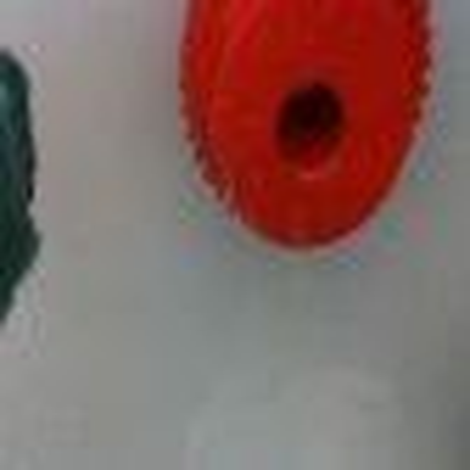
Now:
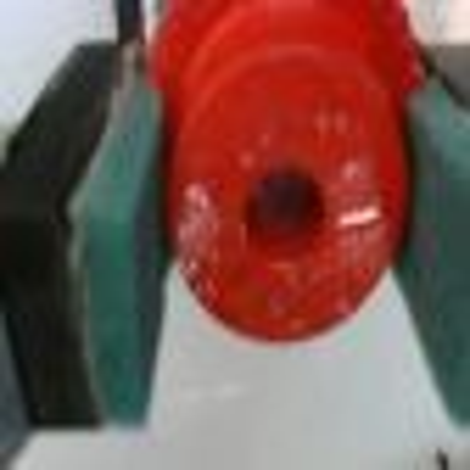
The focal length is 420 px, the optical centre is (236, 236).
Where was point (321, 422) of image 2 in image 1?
out of view
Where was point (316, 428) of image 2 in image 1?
out of view
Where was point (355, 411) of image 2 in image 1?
out of view
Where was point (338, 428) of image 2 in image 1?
out of view
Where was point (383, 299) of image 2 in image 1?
[315, 365]
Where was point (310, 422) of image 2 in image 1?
out of view
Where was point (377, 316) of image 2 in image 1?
[308, 383]
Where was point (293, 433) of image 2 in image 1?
out of view
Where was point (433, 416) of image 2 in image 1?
out of view
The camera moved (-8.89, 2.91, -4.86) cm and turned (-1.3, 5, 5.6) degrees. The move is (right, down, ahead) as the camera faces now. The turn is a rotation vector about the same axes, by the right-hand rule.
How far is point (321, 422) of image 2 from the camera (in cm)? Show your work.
In image 1: out of view, so can't triangulate
Depth: about 38.6 cm
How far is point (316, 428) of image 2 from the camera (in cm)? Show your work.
In image 1: out of view, so can't triangulate
Depth: about 38.6 cm
